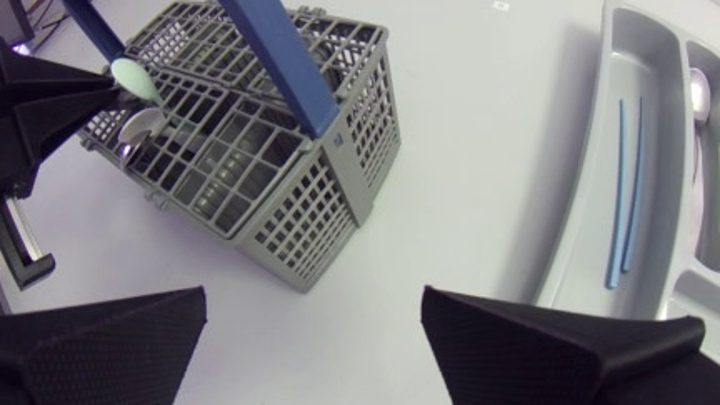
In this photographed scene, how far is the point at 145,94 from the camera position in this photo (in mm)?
183

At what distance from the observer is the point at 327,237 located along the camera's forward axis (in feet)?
0.782

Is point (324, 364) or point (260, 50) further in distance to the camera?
point (324, 364)

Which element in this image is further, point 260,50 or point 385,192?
point 385,192

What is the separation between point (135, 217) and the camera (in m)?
0.327

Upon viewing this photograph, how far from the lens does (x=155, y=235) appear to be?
1.025 feet

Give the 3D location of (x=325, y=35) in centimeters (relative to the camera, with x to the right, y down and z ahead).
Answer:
(-1.8, -9.7, 20.5)

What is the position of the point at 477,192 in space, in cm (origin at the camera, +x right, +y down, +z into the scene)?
(8.8, -0.7, 27.6)

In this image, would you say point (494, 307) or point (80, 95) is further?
point (80, 95)

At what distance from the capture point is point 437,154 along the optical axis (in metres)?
0.297

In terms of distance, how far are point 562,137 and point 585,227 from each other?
0.081m

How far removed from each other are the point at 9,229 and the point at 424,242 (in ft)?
0.823

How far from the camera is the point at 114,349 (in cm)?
5.4

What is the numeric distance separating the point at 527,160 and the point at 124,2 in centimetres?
77.9

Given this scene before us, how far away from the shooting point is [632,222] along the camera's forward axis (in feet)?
0.768

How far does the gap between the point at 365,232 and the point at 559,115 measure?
7.68 inches

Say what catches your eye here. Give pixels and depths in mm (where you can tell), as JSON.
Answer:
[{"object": "blue stick", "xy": [622, 184], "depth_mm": 251}, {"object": "organizer", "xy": [665, 144]}]

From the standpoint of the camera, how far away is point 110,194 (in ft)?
1.145
